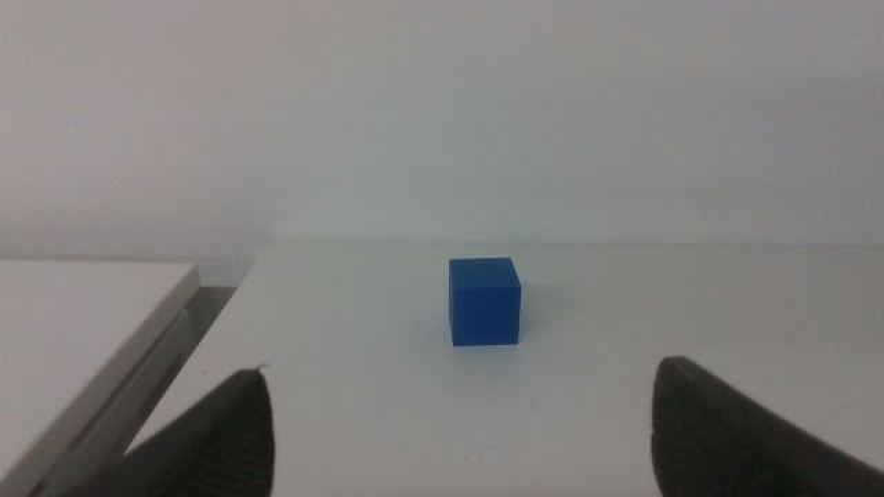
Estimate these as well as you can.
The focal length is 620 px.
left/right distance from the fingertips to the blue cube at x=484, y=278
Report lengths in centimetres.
Right: 2.7 centimetres.
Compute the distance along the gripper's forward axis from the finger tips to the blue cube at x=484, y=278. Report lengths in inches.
12.4 inches.
